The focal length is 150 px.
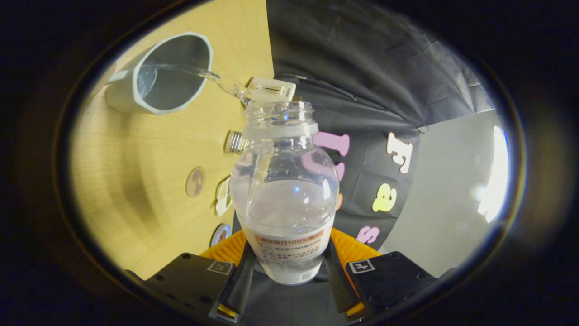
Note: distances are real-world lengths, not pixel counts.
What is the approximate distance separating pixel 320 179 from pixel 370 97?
1077 millimetres

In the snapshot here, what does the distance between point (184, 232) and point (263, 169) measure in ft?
1.35

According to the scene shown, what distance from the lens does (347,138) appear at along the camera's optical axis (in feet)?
2.97

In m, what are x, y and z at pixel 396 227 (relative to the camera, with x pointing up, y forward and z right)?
(-0.640, 1.039, 0.973)

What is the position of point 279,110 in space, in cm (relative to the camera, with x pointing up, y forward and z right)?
(3.5, 7.1, -0.7)

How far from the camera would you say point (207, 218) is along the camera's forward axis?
434 mm

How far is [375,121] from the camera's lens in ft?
2.98

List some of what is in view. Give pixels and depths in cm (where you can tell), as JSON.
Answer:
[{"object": "round coaster", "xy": [196, 181], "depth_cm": 33.3}, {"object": "clear plastic bottle", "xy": [285, 190]}, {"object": "small white box", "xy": [271, 89], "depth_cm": 40.4}, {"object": "bottle cap", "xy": [235, 142], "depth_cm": 43.5}, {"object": "pale grey faceted cup", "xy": [158, 74]}, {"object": "wooden table", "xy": [135, 172]}]

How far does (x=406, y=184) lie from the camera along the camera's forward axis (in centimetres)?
98.1

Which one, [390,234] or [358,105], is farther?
[390,234]

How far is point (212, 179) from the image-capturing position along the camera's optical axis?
431 mm

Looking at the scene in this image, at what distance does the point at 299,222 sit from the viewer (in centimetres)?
7.4

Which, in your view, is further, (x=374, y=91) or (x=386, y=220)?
(x=386, y=220)

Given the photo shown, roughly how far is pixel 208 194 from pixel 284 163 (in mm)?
451

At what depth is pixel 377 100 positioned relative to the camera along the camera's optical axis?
2.686ft

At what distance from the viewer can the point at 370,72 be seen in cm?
58.3

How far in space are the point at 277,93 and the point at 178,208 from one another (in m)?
0.46
